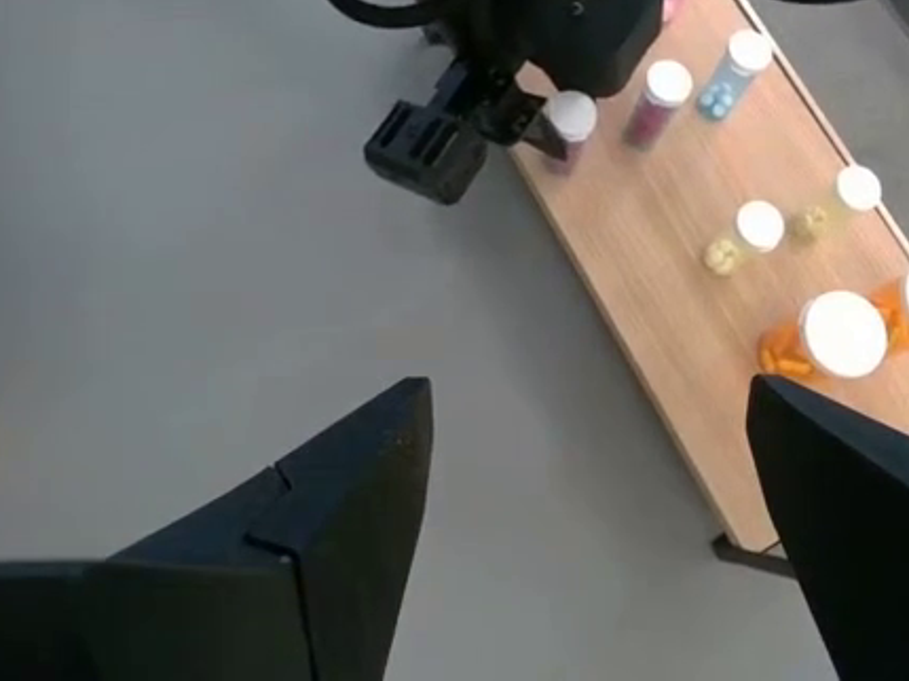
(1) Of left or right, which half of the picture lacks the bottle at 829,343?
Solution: left
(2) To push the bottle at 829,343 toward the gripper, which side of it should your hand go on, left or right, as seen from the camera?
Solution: right
